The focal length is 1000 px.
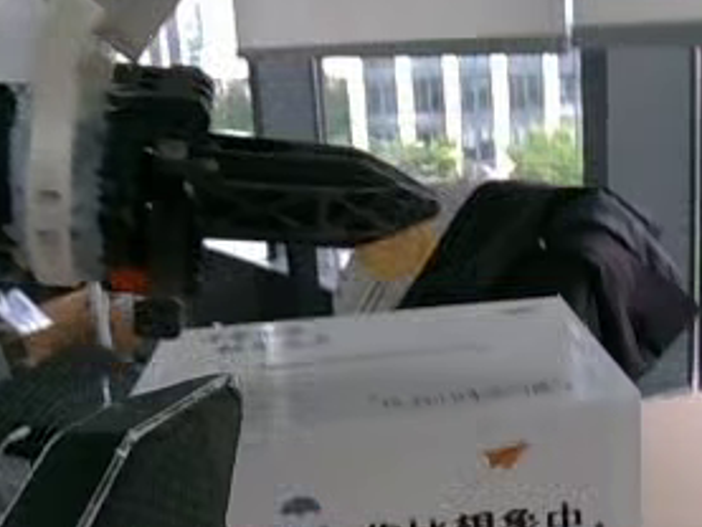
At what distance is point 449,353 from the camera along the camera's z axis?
368mm

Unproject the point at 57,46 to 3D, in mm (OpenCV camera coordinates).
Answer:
(-82, -60, 295)

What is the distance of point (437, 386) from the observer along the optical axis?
33.7cm

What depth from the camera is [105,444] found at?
7.9 centimetres

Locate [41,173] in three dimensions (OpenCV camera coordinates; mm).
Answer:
(-87, -25, 298)

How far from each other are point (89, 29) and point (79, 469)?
0.791ft

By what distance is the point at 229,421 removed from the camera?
0.104 m

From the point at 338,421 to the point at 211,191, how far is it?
3.20 inches

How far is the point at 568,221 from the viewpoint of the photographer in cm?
97.4

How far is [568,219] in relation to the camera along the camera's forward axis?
974 millimetres

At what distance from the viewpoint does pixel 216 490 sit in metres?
0.096

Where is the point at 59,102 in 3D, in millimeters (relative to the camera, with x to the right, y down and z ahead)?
(-81, -45, 296)

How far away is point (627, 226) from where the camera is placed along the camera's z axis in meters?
1.008

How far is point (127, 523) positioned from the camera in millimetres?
75

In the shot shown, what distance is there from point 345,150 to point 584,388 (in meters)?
0.109
